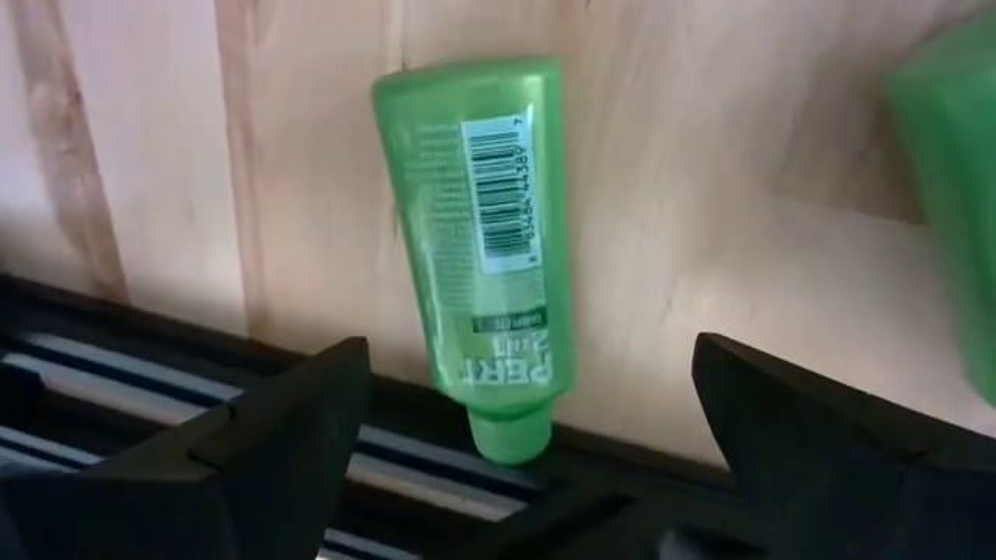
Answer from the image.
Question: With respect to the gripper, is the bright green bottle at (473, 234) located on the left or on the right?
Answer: Left.

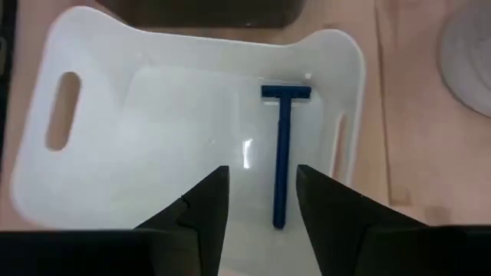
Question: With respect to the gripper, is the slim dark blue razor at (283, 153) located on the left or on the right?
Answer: Right.

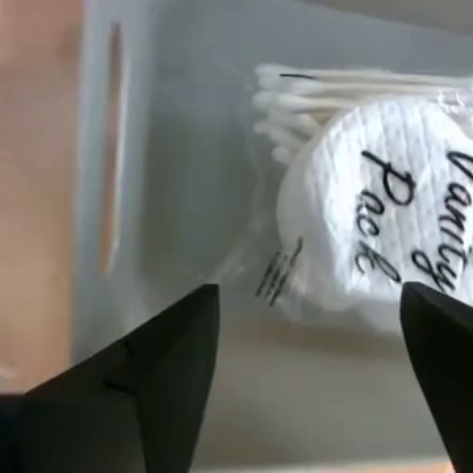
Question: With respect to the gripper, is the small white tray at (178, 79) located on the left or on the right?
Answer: Left.

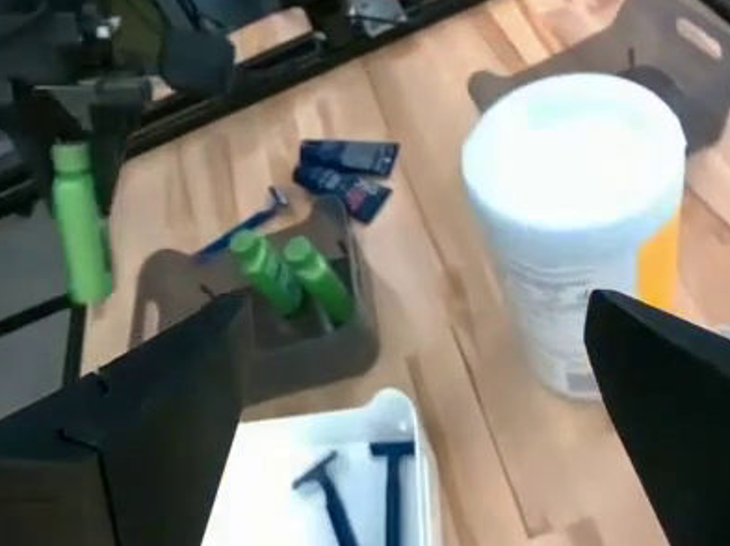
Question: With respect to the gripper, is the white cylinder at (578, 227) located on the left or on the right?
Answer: Right.

